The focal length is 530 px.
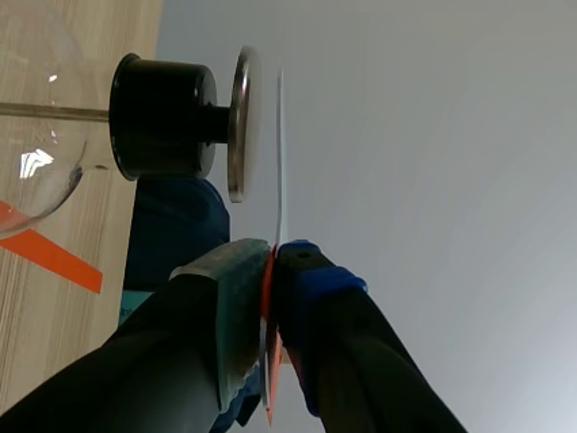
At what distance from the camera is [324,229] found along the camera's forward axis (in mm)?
1047

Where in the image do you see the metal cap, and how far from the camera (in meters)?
(240, 127), 0.161 meters

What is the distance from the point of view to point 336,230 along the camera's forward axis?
1047mm

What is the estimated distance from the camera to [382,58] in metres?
0.90

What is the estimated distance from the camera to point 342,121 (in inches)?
37.33

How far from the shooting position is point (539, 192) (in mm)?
989

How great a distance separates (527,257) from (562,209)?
12.0 cm

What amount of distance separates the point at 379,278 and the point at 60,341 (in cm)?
78.1

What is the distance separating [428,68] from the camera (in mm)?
907

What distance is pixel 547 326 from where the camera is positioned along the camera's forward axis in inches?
44.19

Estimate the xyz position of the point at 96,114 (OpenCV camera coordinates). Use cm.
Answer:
(-6.0, -3.2, 17.3)

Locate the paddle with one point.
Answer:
(279, 156)

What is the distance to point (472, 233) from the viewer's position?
1033mm

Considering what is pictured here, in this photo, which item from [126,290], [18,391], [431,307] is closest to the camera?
[18,391]

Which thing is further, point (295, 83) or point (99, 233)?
point (295, 83)

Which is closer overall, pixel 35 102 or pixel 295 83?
pixel 35 102

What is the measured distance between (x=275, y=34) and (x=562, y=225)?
25.85 inches

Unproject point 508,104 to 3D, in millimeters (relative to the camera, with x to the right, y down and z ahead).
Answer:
(390, -198, 927)

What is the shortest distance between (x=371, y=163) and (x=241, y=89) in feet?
2.75
